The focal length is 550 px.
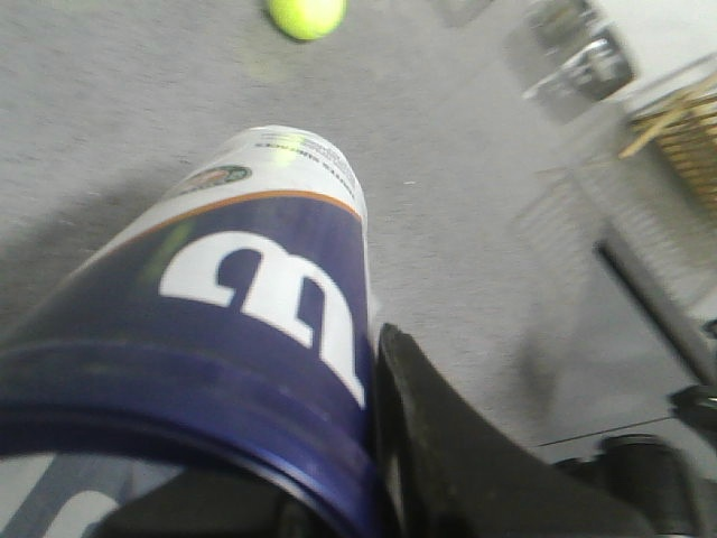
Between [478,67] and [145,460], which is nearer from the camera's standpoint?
[145,460]

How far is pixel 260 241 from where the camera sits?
0.113 m

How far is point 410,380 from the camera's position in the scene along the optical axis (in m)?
0.096

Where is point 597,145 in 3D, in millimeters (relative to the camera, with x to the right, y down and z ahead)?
(440, -183, 1022)

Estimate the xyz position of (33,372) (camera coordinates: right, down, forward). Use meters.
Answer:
(-0.045, 0.018, 0.076)

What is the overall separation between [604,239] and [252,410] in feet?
2.774

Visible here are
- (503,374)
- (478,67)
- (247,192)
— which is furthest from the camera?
(478,67)

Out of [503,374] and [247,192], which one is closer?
[247,192]

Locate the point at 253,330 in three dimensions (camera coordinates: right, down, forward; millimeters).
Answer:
(-17, 14, 89)

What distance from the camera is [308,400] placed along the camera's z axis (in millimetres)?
84

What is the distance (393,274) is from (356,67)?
9.19 inches

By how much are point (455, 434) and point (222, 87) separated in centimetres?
39.2

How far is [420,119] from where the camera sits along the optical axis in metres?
0.612

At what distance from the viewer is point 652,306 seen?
838mm

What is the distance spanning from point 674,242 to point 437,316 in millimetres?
815

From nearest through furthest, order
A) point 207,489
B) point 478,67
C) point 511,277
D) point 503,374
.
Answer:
point 207,489
point 503,374
point 511,277
point 478,67

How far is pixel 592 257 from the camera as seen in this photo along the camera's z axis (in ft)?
2.511

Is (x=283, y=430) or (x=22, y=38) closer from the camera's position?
(x=283, y=430)

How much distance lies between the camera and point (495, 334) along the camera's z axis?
0.526 meters

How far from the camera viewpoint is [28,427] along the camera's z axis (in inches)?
2.88

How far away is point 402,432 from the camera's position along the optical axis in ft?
0.279

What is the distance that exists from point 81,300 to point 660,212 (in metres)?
1.200

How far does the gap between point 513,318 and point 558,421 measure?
0.105m
